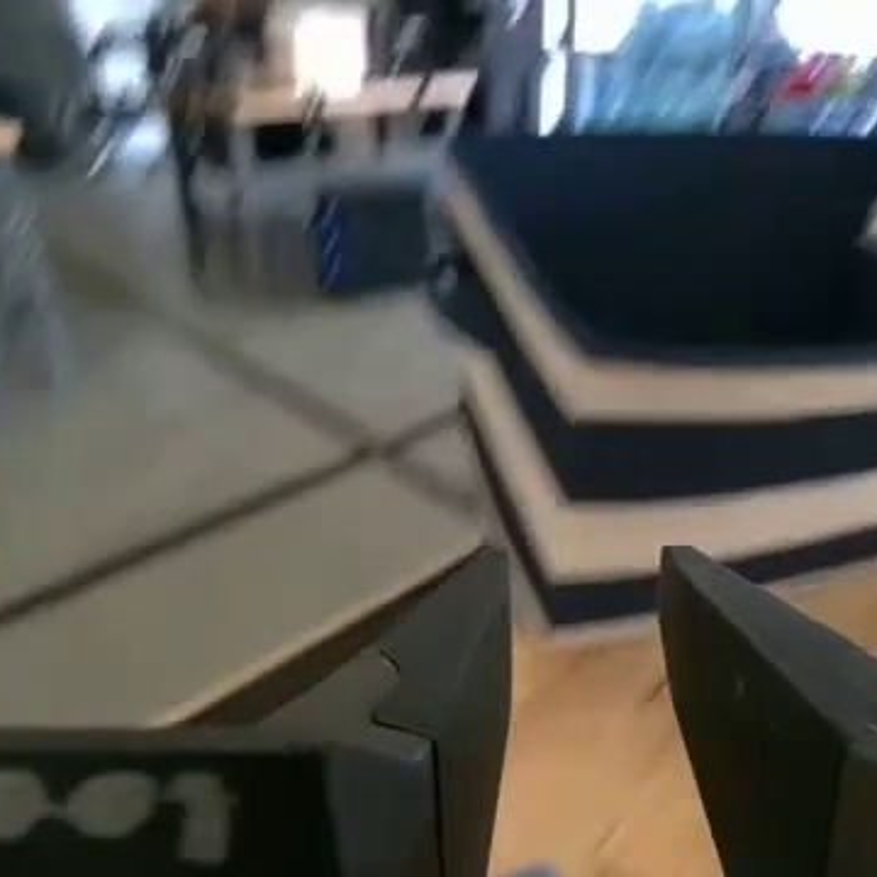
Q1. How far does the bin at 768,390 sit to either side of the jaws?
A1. 9.9 centimetres right, roughly.

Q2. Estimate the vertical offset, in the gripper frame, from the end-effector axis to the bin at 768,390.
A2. You'd move 4.2 centimetres down.

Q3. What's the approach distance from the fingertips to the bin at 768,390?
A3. About 24.2 centimetres.

